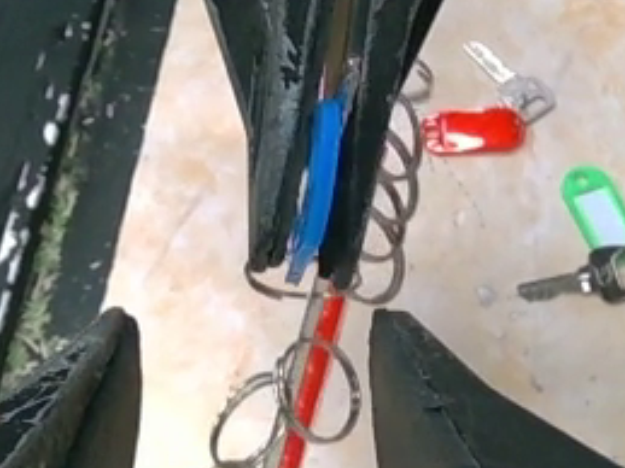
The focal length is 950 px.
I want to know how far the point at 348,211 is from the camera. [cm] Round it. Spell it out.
fifteen centimetres
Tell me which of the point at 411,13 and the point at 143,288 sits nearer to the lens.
the point at 411,13
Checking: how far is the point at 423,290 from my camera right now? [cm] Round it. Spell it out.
forty-one centimetres
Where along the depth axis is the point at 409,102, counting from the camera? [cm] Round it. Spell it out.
forty-five centimetres
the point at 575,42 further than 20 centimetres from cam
yes
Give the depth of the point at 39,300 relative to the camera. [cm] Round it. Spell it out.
forty-three centimetres
